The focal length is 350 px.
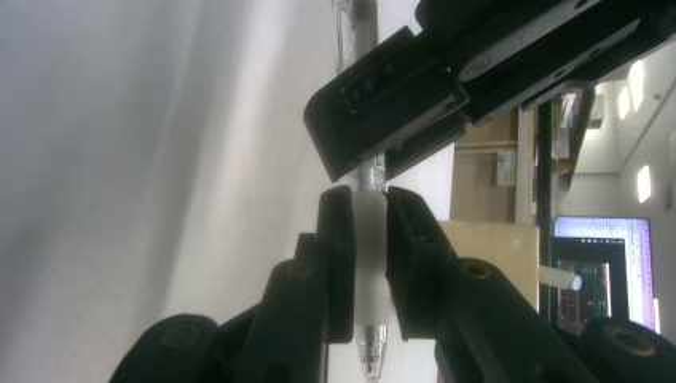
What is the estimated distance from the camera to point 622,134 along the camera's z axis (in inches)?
127.23

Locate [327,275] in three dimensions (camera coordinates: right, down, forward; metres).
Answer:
(-0.002, 0.016, 0.064)

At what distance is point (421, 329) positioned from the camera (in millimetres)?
71

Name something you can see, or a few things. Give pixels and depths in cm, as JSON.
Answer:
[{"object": "lit monitor", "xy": [601, 270], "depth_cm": 130.3}]

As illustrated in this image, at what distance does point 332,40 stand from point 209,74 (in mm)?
103

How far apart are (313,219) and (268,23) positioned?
10.4 centimetres

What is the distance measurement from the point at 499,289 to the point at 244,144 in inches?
4.74

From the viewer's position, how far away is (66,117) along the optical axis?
0.093 metres

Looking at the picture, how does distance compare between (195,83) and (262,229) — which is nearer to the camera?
(195,83)

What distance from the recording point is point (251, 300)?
0.156 meters

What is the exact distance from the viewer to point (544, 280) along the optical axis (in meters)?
0.245

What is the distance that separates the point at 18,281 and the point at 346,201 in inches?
3.30

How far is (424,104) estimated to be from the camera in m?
0.074

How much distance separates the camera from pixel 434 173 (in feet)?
1.411

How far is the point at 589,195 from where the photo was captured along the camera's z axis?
329.9 centimetres

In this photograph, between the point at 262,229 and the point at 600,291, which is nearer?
the point at 262,229

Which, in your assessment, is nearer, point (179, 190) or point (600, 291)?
point (179, 190)

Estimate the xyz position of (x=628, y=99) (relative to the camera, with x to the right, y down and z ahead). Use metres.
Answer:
(2.714, -0.853, 3.203)
